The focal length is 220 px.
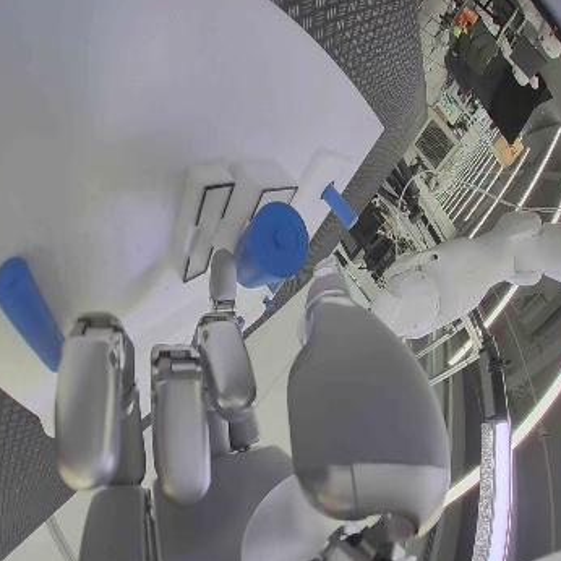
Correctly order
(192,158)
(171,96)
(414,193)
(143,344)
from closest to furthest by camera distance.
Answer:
(171,96), (192,158), (143,344), (414,193)

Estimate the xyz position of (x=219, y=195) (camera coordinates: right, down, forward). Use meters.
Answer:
(-0.028, -0.033, 0.099)

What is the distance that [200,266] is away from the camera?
0.129 metres

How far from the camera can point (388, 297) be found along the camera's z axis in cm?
30.6

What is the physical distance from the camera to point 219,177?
96 mm

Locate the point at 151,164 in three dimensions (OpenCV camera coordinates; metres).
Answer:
(-0.049, -0.038, 0.073)

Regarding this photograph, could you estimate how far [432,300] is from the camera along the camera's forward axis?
0.996ft

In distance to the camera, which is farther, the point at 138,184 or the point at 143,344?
the point at 143,344

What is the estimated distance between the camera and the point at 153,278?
4.48 inches

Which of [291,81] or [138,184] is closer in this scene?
[138,184]

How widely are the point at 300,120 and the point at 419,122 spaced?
0.487 metres

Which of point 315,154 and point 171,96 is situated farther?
point 315,154

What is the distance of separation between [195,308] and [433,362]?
2793 millimetres

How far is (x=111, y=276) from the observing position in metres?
0.085

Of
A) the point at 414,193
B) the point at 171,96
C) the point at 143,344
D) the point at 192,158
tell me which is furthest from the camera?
the point at 414,193

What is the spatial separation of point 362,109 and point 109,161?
0.670ft

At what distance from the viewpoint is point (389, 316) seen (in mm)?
308

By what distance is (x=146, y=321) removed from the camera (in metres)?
0.135

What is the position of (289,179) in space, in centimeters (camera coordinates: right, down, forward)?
(0.6, -5.3, 13.9)

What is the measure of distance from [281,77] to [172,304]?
0.137 meters

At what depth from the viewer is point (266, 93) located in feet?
0.308

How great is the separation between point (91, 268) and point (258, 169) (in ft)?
0.313

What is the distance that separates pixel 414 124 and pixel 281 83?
45.9 cm
